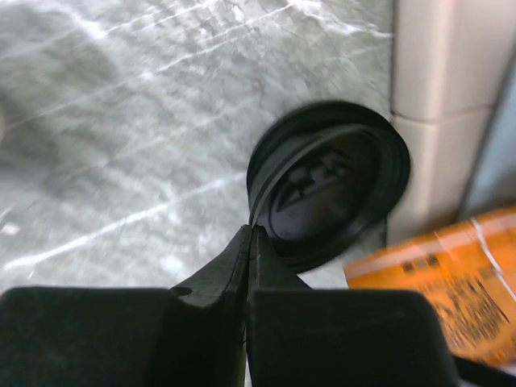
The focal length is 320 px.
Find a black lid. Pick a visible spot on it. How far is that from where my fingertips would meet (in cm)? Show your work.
Where the fingertips would meet: pixel (252, 231), depth ≈ 14.9 cm
Black lid: pixel (328, 168), depth ≈ 17.0 cm
Ahead = object depth − fingertip depth = 17.0 − 14.9 = 2.1 cm
Right of the fingertips ≈ 4.0 cm
Down from the fingertips ≈ -3.1 cm
Distance = √(ahead² + right² + down²) = √(2.1² + 4.0² + (-3.1)²) = 5.5 cm
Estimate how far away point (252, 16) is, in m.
0.16
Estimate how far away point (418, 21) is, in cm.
15.4
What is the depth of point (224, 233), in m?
0.22
